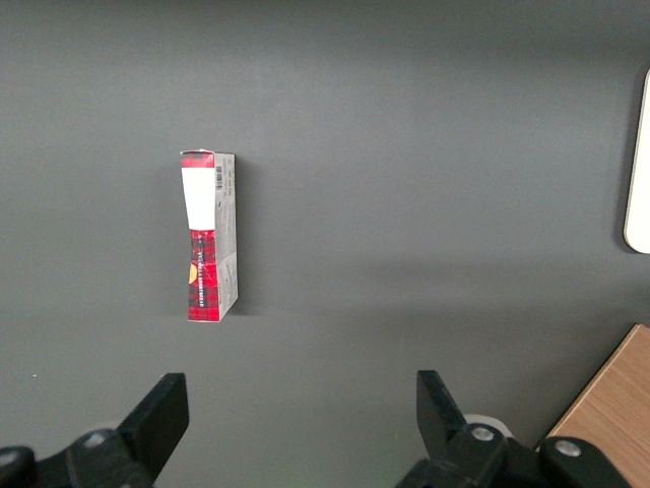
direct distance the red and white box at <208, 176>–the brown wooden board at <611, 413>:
62 centimeters.
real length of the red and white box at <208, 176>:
20 centimeters.
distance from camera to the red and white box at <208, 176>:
43 centimeters.
